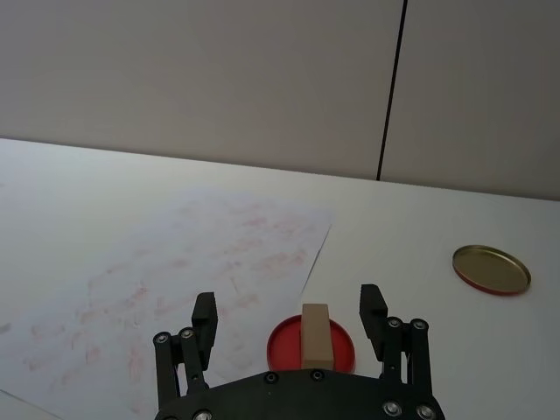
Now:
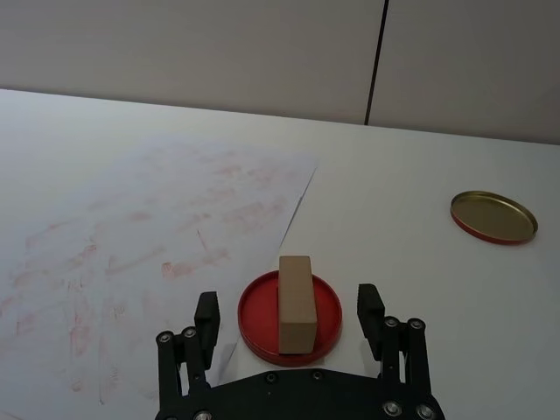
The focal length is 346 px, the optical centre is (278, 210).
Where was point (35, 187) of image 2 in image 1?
[92, 235]
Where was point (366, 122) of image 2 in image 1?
[378, 178]
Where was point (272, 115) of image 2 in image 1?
[293, 171]
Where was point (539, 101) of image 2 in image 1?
[533, 163]
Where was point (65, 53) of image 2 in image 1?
[116, 116]
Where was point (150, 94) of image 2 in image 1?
[186, 151]
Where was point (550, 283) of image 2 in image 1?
[541, 331]
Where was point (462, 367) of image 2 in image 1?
[459, 404]
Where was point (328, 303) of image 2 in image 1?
[343, 345]
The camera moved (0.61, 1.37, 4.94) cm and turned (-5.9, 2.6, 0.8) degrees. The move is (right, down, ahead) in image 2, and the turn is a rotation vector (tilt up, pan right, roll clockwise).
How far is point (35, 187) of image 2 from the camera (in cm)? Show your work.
Match in image 1: (92, 235)
Lens distortion: small
With the camera's turn undone = (92, 235) rotated by (5.9, -2.6, -0.8) degrees = (72, 202)
Parallax in x = 72 − 35 = 37 px
Pixels from centre = 72 − 278 = -206 px
Depth = (focal length × move right − pixels from centre × move ahead) ÷ parallax = (346 × 0.61 − (-206) × 4.94) ÷ 37 = (211.06 − (-1017.64)) ÷ 37 = 1228.7 ÷ 37 = 33.2 cm
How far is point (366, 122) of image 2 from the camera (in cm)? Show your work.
Match in image 1: (378, 178)
Lens distortion: small
With the camera's turn undone = (378, 178) rotated by (5.9, -2.6, -0.8) degrees = (362, 141)
Parallax in y = 141 − 122 = 19 px
Pixels from centre = 141 − 210 = -69 px
Depth = (focal length × move down − pixels from centre × move ahead) ÷ parallax = (346 × 1.37 − (-69) × 4.94) ÷ 19 = (474.02 − (-340.86)) ÷ 19 = 814.88 ÷ 19 = 42.9 cm
